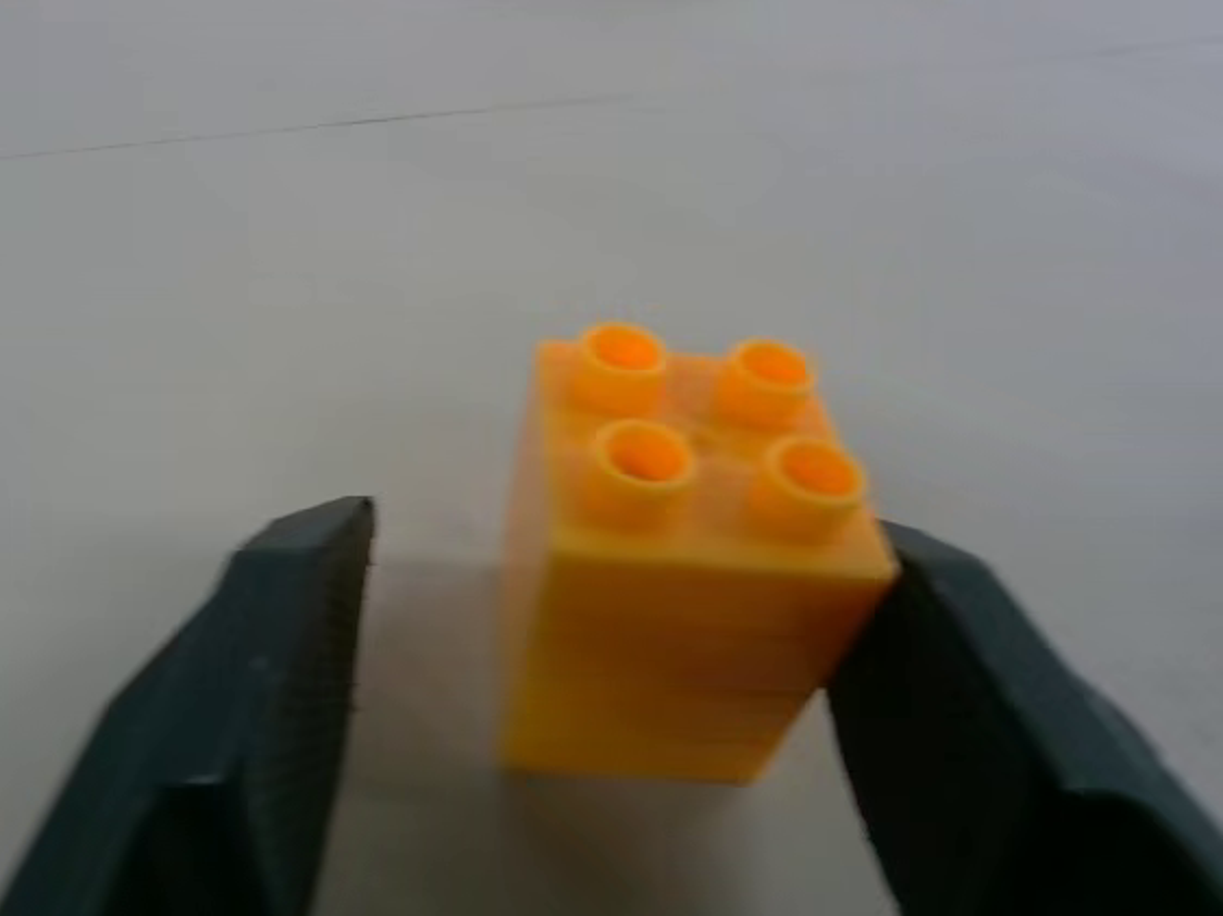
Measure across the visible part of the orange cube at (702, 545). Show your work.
Actual size ~ 4.9 cm
Edge pixels: (688, 780), (714, 356)
Size in pixels = sqrt((714 - 688)**2 + (780 - 356)**2) = 425 px
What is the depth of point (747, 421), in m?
0.09
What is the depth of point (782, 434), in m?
0.09
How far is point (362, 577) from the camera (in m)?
0.09
